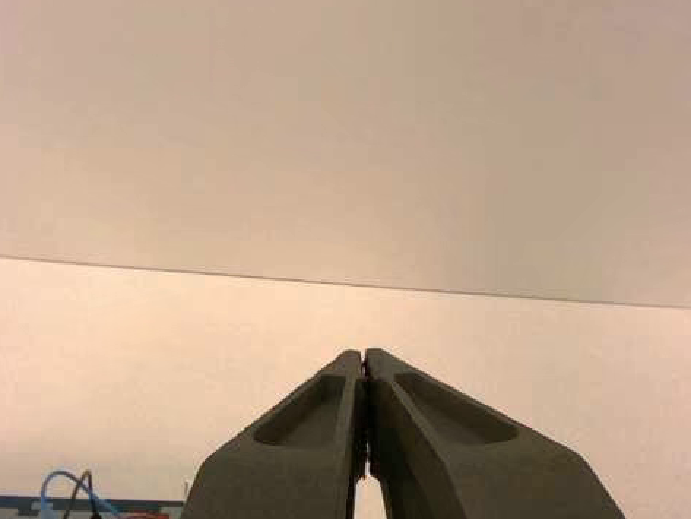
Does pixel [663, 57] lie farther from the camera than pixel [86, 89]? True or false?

False

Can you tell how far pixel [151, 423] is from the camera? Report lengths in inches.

About 24 inches.

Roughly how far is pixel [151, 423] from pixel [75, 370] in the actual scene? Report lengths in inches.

Just about 5 inches.

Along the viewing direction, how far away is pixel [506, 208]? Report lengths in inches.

That's 25 inches.

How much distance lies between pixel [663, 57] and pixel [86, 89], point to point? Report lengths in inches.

I get 22 inches.

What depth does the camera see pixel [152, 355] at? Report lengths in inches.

Somewhere near 26 inches.

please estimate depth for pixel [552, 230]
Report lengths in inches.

25 inches from the camera.

